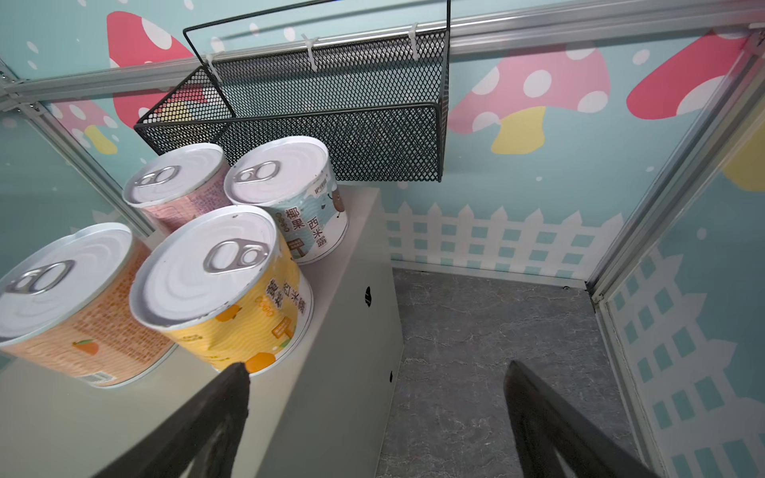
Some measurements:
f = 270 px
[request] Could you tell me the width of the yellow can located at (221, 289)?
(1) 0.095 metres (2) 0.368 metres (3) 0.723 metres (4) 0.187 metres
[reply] 1
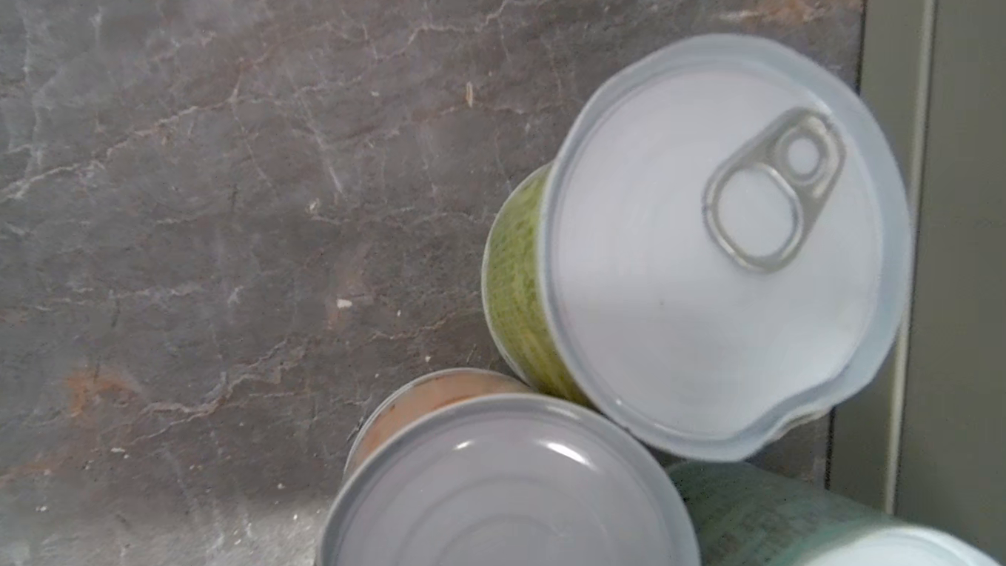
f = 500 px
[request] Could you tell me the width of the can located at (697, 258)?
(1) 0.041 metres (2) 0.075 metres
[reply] 2
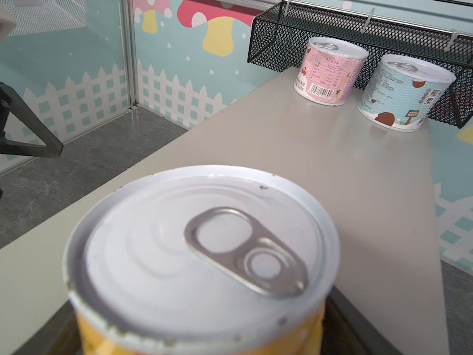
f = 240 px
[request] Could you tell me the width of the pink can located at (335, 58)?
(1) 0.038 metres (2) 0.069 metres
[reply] 2
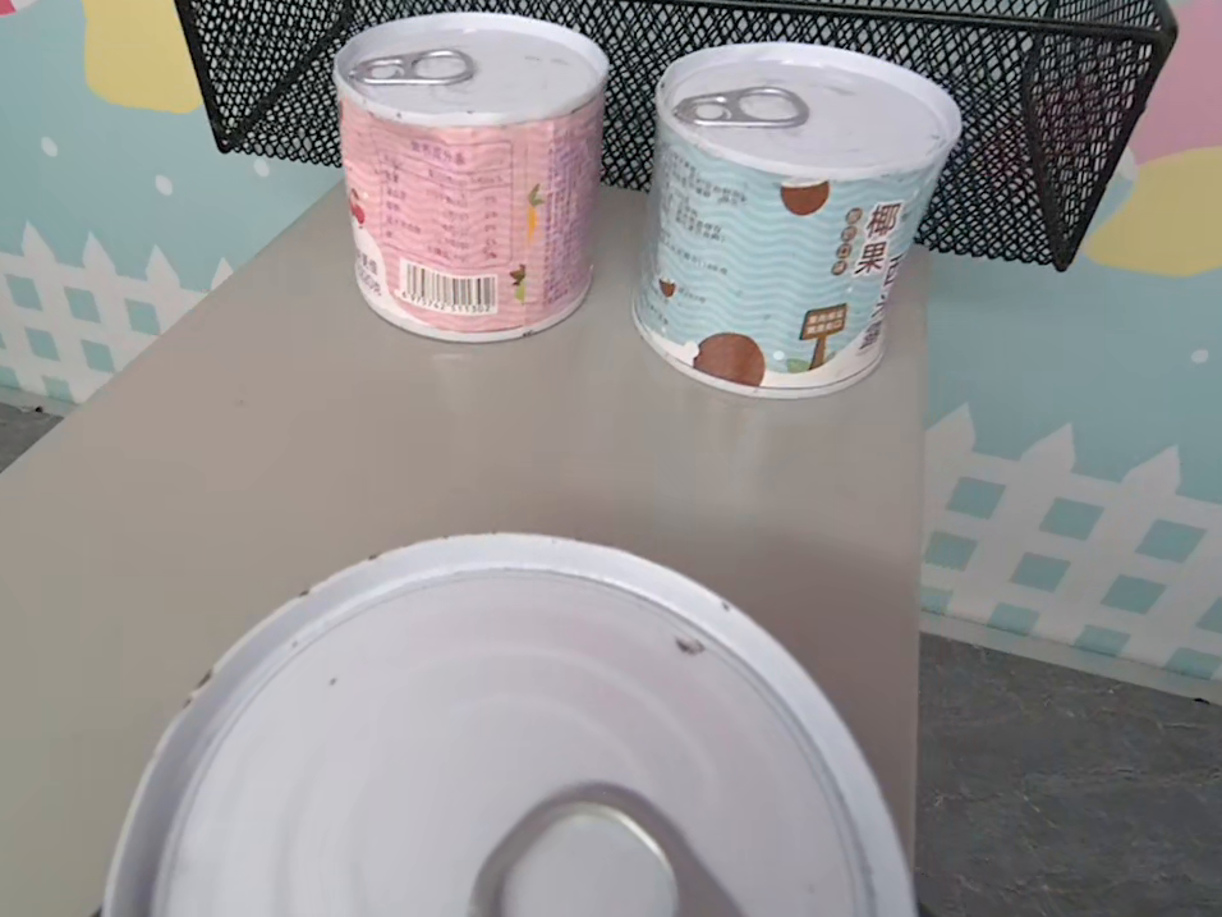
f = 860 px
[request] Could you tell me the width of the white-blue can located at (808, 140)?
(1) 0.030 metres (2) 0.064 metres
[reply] 2
